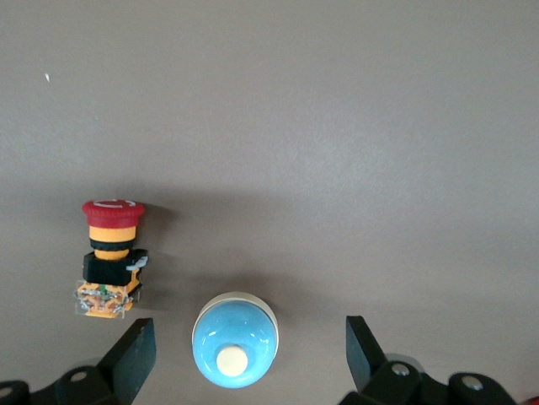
Looking at the gripper, is the red-capped button seen at (114,214) off to its left or its right? Reply in plain English.
It's left for the red-capped button seen at (114,214).

gripper pushed 0.04 m where it points... still short of the red-capped button seen at (114,214)?
yes

